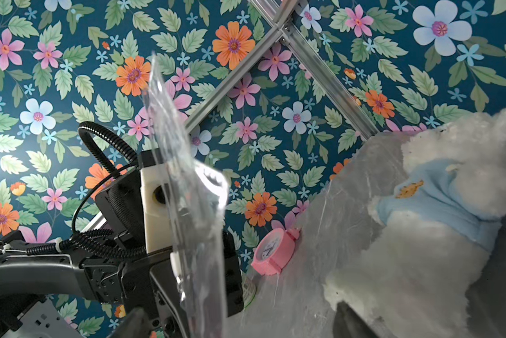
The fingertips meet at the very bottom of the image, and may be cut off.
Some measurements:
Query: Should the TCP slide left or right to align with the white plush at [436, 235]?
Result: Right, judging by the image.
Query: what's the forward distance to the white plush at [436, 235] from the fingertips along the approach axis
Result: Roughly 15.8 cm ahead of the tips.
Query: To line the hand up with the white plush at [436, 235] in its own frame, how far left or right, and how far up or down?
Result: It's 21.0 cm to the right and 9.2 cm down.
